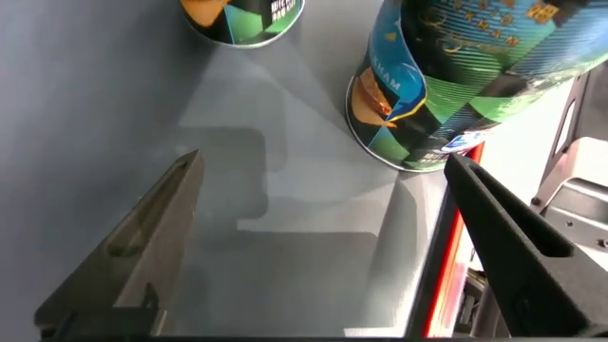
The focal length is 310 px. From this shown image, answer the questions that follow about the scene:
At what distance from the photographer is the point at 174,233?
94mm

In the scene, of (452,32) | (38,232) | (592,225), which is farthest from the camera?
(592,225)

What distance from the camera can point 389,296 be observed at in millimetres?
131

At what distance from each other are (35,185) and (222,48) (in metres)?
0.103

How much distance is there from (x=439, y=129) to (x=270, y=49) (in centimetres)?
8.7

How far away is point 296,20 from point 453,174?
0.106m

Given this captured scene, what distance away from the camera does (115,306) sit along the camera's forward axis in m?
0.065

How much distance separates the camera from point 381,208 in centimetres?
13.9

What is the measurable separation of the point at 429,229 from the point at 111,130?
151mm

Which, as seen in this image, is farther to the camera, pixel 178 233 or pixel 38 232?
pixel 38 232

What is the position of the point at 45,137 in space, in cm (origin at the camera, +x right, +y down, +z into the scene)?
(-11.7, -1.9, 13.9)

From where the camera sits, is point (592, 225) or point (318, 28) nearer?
point (318, 28)

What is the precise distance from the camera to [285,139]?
13.9cm

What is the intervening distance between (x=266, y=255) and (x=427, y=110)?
82 millimetres

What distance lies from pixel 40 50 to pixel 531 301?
222mm

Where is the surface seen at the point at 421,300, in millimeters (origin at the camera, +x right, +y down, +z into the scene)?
(50, 53, 133)

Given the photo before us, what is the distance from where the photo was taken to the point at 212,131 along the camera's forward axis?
0.139 metres

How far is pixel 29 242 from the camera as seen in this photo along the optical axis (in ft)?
0.418

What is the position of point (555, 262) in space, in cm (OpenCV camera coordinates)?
(6.2, 2.1, 7.6)

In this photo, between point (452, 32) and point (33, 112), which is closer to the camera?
point (452, 32)

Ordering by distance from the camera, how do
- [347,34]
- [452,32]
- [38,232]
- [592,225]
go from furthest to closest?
[592,225], [347,34], [38,232], [452,32]

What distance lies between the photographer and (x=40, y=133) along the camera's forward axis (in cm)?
14.0

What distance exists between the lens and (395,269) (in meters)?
0.134
